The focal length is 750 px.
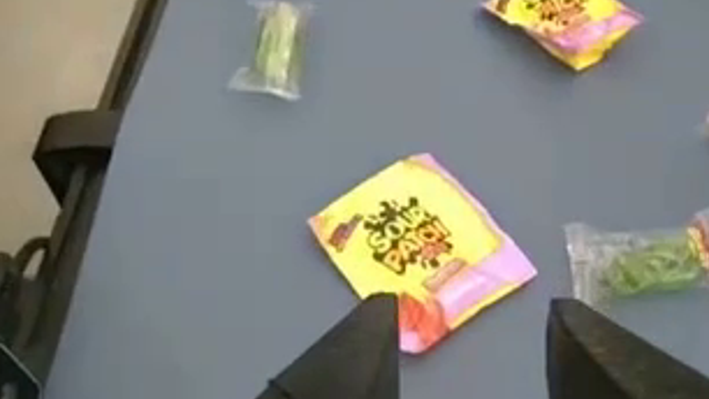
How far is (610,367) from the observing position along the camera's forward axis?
0.08 metres

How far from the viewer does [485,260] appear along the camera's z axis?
1.101ft

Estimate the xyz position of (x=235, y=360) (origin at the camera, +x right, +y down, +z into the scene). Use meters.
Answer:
(-0.048, 0.065, 0.311)

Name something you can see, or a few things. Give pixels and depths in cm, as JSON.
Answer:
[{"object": "yellow packet", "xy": [422, 244], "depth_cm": 33.7}]

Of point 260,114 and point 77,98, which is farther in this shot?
point 77,98

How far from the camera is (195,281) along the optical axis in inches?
13.11

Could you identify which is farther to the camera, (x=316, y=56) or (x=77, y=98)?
(x=77, y=98)

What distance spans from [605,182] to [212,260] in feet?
0.64

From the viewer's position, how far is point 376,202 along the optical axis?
0.35 m

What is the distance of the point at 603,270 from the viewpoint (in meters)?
0.33

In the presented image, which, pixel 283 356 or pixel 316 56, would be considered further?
pixel 316 56

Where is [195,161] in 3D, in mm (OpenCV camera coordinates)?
(-77, -19, 373)

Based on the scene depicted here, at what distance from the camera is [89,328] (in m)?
0.32

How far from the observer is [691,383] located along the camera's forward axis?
7.5 cm

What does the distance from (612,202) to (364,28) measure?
0.567 feet

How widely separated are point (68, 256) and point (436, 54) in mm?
218

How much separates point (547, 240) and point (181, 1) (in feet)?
0.83

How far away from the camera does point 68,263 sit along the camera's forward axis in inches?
13.43
